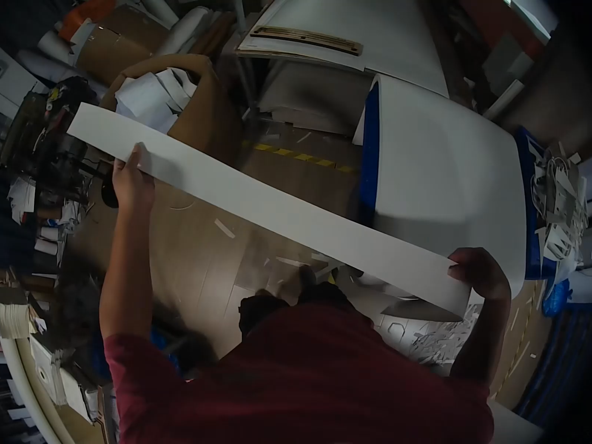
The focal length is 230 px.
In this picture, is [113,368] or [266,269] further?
[266,269]

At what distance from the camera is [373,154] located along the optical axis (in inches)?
21.39

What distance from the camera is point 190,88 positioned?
0.953m

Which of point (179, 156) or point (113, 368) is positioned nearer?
point (113, 368)

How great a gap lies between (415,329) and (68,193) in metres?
3.338

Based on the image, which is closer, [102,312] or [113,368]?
[113,368]

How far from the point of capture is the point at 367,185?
541 millimetres

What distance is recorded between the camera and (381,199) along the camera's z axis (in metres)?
0.500

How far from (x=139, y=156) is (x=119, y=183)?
6.7cm

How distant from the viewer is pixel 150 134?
0.328 meters

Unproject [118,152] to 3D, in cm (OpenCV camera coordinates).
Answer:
(-32.5, -12.9, 31.0)

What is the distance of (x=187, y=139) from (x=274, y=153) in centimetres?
77.0

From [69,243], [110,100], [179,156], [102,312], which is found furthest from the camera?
[69,243]

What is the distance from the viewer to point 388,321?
4.515ft

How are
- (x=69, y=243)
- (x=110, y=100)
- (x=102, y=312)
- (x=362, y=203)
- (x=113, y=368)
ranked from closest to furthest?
(x=113, y=368) < (x=102, y=312) < (x=362, y=203) < (x=110, y=100) < (x=69, y=243)

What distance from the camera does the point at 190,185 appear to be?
14.56 inches

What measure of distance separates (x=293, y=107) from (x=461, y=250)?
1.253m

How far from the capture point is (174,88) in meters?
0.952

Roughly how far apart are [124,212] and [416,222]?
22.86 inches

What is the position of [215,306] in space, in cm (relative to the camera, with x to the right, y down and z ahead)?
(-52.6, 57.1, 138.2)

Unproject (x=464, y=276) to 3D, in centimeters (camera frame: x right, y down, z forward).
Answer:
(28.1, 9.1, 29.2)

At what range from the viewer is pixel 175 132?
0.767 m

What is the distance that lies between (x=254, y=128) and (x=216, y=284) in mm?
1116
